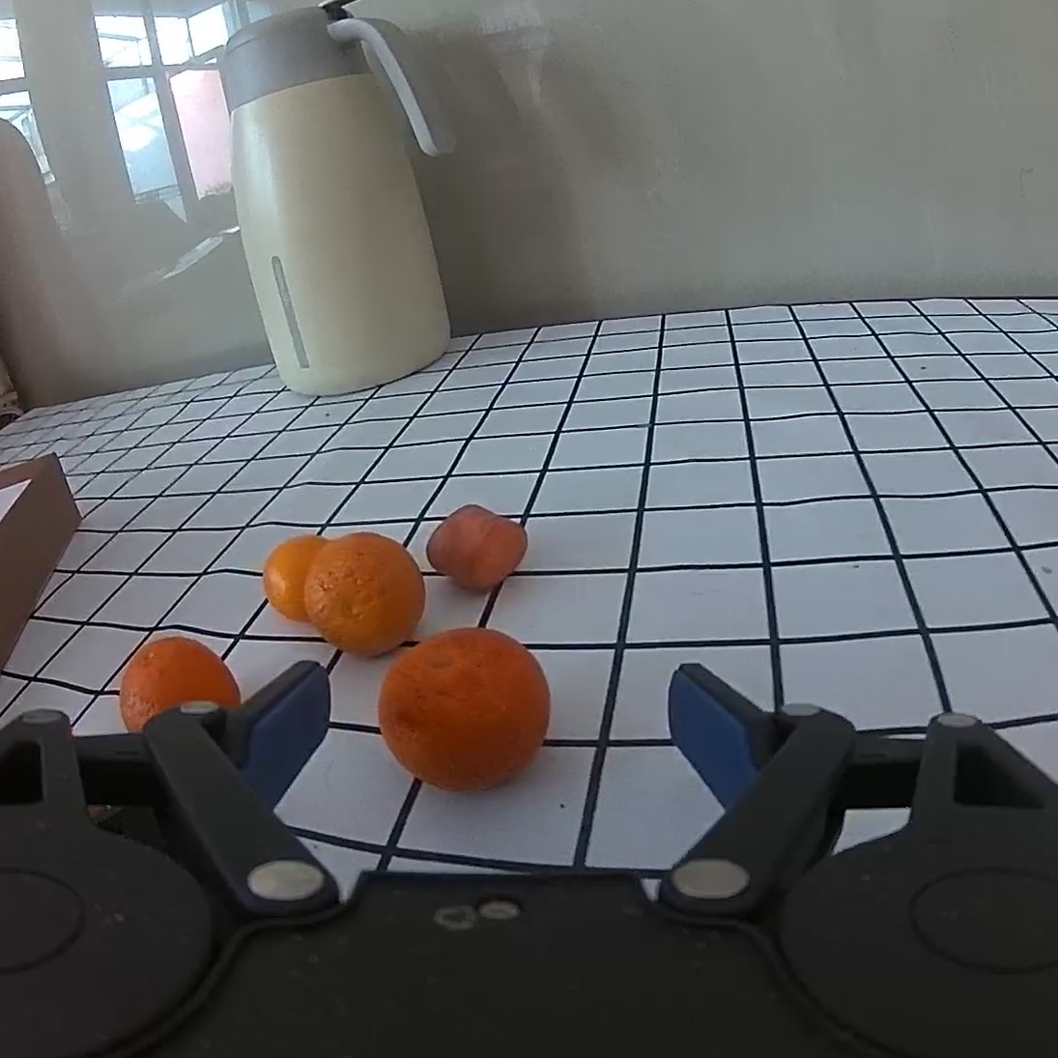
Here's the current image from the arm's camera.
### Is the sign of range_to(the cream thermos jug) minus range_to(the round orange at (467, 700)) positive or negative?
positive

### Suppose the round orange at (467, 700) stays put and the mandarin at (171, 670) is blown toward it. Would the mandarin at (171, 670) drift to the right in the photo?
yes

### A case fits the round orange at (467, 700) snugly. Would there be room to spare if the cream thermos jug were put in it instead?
no

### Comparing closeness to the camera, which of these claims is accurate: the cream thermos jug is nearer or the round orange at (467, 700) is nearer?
the round orange is nearer

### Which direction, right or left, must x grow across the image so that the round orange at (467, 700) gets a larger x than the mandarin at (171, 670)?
right

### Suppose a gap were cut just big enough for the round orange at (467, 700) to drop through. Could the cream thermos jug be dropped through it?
no

